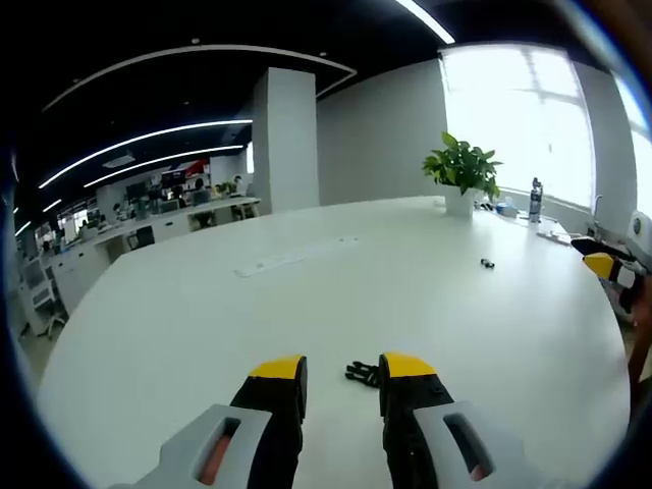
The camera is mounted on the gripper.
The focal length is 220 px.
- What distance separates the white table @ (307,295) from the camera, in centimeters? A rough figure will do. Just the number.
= 30
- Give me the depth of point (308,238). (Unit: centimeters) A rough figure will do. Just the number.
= 57
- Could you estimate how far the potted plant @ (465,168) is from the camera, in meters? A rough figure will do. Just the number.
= 0.81
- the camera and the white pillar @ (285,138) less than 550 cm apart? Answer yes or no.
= yes
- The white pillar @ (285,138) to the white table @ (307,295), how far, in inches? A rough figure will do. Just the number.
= 123
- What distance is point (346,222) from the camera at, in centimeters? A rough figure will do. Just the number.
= 74
